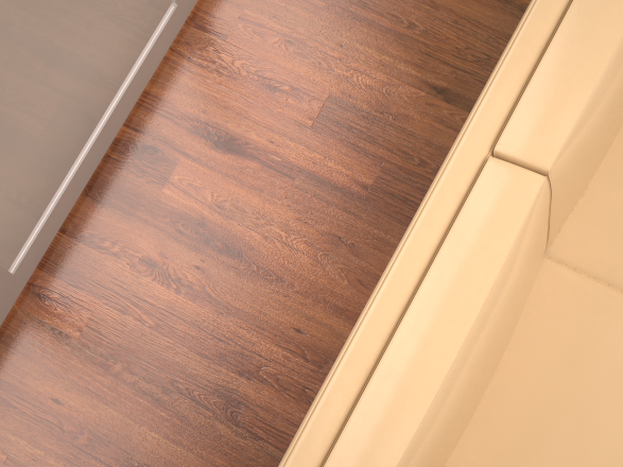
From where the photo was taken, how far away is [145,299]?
8.83ft

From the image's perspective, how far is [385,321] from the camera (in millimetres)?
1814

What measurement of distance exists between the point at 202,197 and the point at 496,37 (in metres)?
1.00

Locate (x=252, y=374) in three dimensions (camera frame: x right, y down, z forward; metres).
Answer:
(-0.17, 0.39, 2.61)

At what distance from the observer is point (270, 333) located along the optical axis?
2636 millimetres

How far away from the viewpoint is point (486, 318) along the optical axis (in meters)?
1.79

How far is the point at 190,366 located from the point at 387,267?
96 cm

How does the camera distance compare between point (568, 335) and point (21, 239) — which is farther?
point (21, 239)

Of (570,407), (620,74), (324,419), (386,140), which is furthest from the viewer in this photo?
(386,140)

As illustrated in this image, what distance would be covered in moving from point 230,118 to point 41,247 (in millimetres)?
673

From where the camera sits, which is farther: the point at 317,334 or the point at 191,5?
the point at 191,5

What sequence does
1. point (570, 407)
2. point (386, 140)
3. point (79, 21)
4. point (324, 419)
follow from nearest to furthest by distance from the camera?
point (324, 419)
point (570, 407)
point (79, 21)
point (386, 140)

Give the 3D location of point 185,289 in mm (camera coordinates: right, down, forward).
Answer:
(-364, 161, 2694)

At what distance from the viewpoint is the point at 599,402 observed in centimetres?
211

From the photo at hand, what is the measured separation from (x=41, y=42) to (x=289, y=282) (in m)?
0.92

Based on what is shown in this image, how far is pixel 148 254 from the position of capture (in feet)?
8.96

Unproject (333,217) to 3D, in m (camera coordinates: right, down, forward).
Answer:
(0.06, -0.05, 2.73)

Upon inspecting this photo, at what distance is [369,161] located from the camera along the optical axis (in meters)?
2.77

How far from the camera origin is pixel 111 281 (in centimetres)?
271

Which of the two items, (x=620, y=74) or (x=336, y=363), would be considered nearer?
(x=336, y=363)

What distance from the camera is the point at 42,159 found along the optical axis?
8.22 feet

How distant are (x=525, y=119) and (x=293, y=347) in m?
1.03

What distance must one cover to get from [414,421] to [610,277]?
2.49ft
